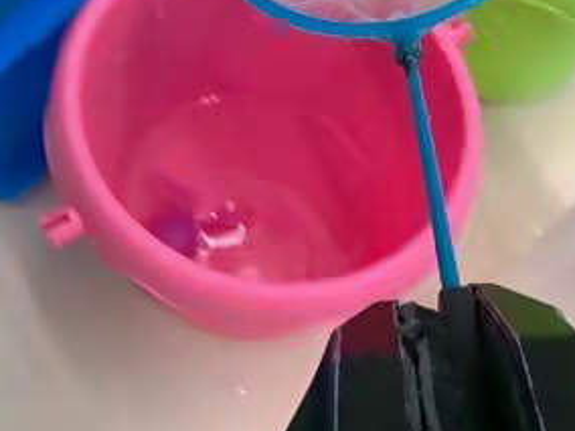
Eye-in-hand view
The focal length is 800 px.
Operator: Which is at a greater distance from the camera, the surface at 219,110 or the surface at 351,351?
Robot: the surface at 219,110
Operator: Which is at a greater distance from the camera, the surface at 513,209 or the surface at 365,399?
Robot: the surface at 513,209
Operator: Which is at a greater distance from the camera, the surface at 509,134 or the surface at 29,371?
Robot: the surface at 509,134
